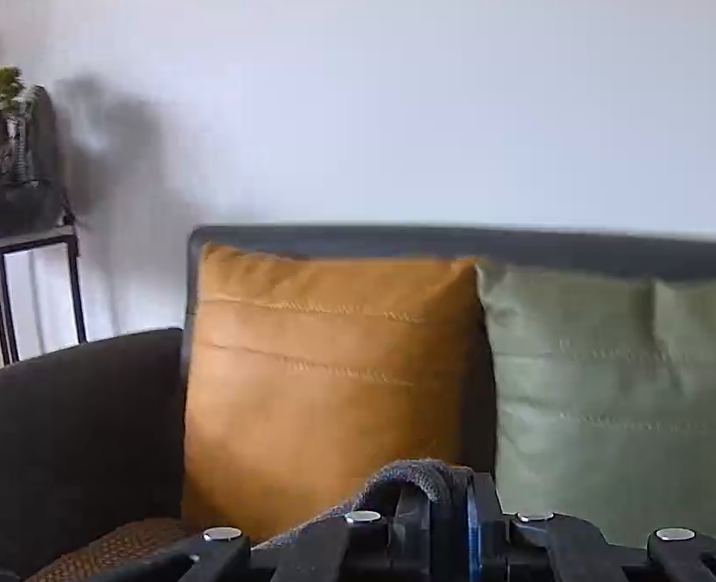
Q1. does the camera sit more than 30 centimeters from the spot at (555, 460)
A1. Yep

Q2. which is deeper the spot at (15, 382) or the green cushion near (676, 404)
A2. The spot at (15, 382)

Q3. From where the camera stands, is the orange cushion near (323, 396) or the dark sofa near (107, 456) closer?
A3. The orange cushion

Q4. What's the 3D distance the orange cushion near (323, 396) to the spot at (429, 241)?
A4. About 25.9 centimeters

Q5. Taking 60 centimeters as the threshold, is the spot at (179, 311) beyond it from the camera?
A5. Yep

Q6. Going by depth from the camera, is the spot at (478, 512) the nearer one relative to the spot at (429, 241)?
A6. Yep

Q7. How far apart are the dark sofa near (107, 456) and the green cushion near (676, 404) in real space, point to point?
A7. About 72.5 centimeters

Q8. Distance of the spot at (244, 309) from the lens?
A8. About 75.6 centimeters

